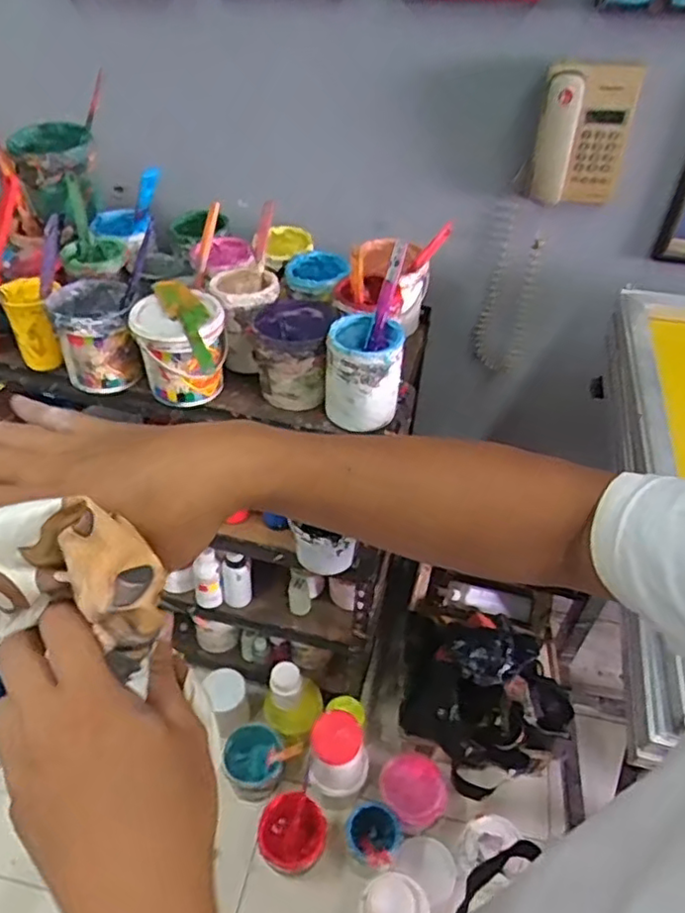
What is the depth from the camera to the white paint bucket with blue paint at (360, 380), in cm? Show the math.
Edges: (368, 314), (355, 433)
True size parallel to the image plane: about 16.9 cm
Size in pixels = sqrt((368 - 355)^2 + (433 - 314)^2) = 120 px
Focal length: about 630 px
Depth = focal length * true size / size in pixels = 630 * 16.9 / 120 = 88.7 cm
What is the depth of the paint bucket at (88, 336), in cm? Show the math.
Edges: (83, 279), (105, 395)
True size parallel to the image plane: about 18.0 cm
Size in pixels = sqrt((105 - 83)^2 + (395 - 279)^2) = 118 px
Depth = focal length * true size / size in pixels = 630 * 18.0 / 118 = 96.1 cm
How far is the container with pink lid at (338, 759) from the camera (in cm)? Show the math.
Edges: (339, 710), (339, 798)
True size parallel to the image plane: about 17.5 cm
Size in pixels = 798 - 710 = 88 px
Depth = focal length * true size / size in pixels = 630 * 17.5 / 88 = 125.3 cm
